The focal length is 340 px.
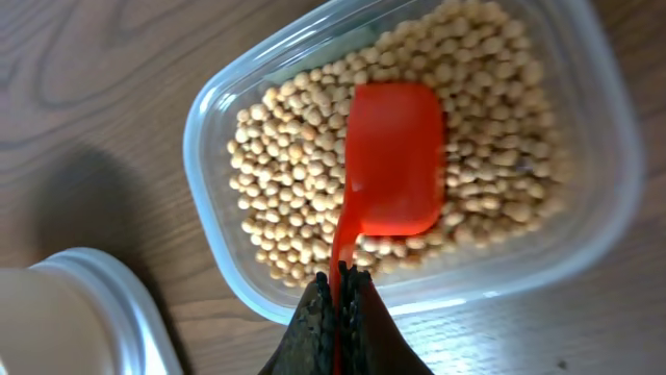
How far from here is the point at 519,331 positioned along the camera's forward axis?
18.0cm

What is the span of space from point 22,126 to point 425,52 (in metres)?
0.363

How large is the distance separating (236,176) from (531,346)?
177 mm

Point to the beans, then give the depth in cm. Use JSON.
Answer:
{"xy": [281, 188], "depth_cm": 15.4}

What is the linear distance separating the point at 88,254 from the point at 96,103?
0.122 metres

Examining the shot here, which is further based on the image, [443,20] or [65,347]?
[65,347]

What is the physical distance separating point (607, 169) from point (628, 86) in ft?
0.249

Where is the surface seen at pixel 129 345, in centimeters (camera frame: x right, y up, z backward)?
(-14.5, -11.6, -24.3)

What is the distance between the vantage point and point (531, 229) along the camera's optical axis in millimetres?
123

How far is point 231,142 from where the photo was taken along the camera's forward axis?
0.521 feet

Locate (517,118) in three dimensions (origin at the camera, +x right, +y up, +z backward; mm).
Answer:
(70, 25, -125)

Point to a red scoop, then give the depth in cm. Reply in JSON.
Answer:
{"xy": [395, 156], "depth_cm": 12.0}

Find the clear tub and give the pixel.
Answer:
(593,229)

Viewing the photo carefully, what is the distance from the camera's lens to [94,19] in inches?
10.21

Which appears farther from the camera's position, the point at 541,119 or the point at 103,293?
the point at 103,293

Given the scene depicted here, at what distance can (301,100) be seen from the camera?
14.7 cm

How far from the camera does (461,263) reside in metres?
0.128

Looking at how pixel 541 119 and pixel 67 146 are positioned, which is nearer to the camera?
pixel 541 119

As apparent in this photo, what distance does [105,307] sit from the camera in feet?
0.784

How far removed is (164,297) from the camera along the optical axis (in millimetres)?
268
